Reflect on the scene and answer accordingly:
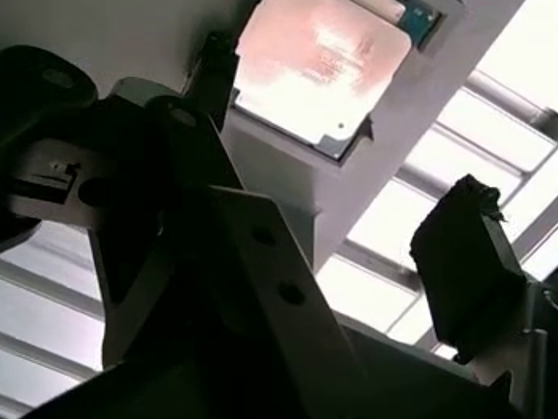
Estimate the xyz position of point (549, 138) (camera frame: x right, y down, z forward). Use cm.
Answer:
(9.2, -2.4, 21.2)

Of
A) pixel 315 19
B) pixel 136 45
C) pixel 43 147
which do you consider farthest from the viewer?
pixel 136 45

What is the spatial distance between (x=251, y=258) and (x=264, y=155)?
132 mm

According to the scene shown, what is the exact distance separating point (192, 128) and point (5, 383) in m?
0.23

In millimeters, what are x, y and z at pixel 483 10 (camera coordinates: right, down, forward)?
(60, -58, 181)

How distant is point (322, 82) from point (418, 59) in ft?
0.11

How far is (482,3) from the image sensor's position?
7.07 inches

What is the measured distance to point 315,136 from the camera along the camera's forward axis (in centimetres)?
19.2

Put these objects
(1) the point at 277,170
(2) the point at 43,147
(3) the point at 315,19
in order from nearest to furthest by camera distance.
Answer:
(2) the point at 43,147 → (3) the point at 315,19 → (1) the point at 277,170

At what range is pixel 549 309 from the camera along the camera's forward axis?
0.11 meters

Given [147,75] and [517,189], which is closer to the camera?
[147,75]

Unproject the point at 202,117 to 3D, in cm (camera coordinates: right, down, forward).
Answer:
(-1.4, -1.7, 11.5)

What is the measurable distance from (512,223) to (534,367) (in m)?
0.15

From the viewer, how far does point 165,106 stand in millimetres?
113

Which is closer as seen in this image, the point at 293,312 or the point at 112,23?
the point at 293,312

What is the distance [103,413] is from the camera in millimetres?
65

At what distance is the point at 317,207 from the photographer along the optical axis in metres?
0.22

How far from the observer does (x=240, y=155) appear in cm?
21.3

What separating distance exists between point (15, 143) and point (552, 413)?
0.08 meters

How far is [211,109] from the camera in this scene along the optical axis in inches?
4.89

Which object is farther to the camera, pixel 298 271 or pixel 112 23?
pixel 112 23

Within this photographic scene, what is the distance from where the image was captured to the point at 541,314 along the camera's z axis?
0.11 metres

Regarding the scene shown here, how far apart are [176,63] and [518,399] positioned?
0.14 meters
